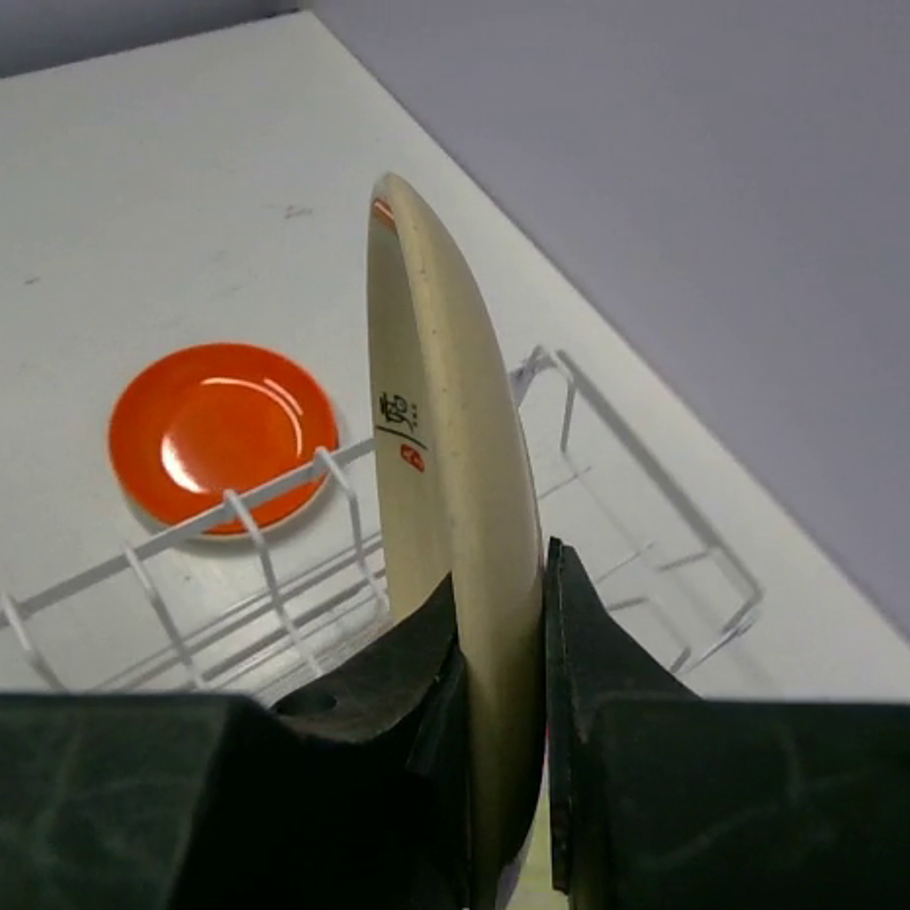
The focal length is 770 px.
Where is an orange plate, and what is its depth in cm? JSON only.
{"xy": [224, 415], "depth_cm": 56.7}
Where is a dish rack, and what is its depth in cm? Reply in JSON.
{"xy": [666, 576], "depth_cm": 60.9}
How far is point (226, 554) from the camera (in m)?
0.53
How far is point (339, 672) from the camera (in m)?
0.09
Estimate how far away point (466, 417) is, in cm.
10.9
